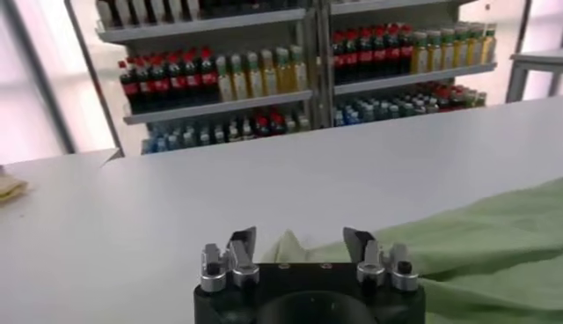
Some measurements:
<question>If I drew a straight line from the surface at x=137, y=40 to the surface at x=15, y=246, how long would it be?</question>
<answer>About 1.45 m.</answer>
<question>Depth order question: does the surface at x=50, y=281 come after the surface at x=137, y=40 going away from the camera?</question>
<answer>No.</answer>
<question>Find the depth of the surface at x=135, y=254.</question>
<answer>About 0.34 m.</answer>
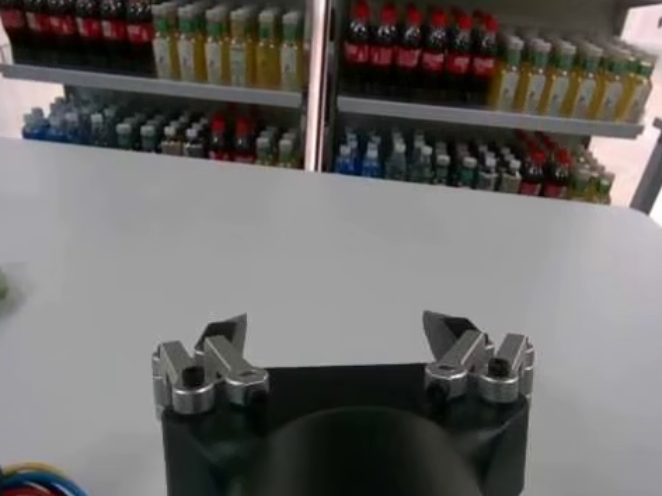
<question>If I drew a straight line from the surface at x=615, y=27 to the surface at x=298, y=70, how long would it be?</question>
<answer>About 1.07 m.</answer>
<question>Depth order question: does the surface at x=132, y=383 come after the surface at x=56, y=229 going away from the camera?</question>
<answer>No.</answer>
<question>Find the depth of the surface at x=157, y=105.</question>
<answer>About 1.65 m.</answer>
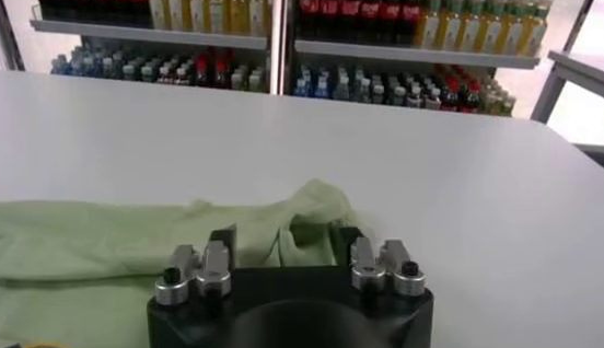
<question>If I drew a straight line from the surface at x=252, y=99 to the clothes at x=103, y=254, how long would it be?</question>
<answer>About 0.37 m.</answer>
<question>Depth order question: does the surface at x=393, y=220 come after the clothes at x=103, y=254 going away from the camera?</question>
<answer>Yes.</answer>
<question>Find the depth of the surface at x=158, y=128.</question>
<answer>About 0.47 m.</answer>
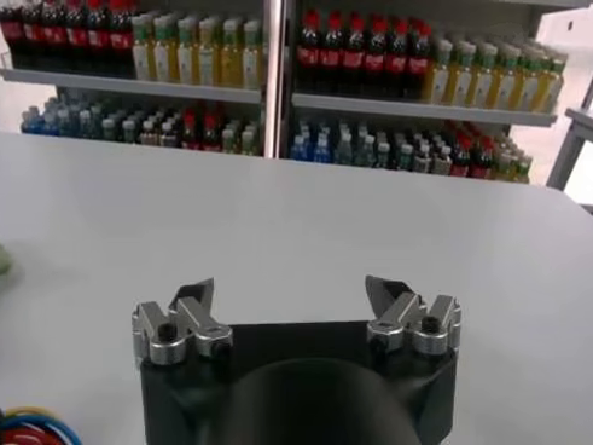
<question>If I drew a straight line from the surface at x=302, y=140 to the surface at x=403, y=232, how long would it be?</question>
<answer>About 1.02 m.</answer>
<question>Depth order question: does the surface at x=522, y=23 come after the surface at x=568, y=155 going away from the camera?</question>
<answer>Yes.</answer>
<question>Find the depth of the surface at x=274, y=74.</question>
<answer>About 1.21 m.</answer>
